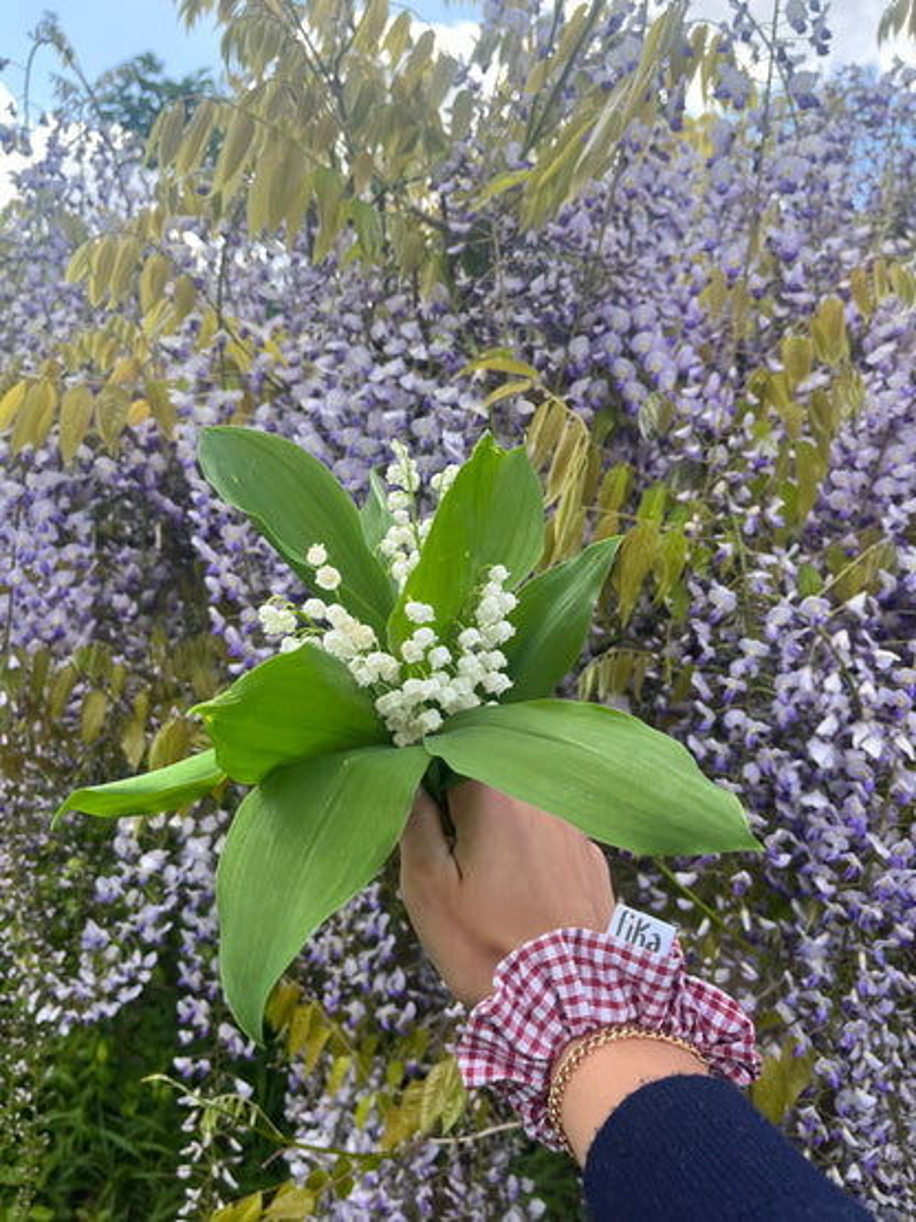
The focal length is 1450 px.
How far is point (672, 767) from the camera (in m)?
0.556
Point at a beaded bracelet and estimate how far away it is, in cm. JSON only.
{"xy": [589, 1051], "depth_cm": 58.9}
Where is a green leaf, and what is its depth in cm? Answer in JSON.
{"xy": [595, 776], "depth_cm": 54.7}
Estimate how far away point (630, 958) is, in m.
0.600
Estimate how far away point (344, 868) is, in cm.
54.7
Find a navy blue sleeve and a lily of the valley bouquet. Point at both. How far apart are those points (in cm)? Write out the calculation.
Navy blue sleeve: pixel (703, 1161), depth ~ 53.0 cm
Lily of the valley bouquet: pixel (404, 692), depth ~ 58.6 cm
Offset across the image ~ 20.2 cm
Depth offset = 58.6 - 53.0 = 5.6 cm
Distance = sqrt(offset across the image**2 + depth offset**2) = sqrt(20.2**2 + 5.6**2) = 21.0 cm
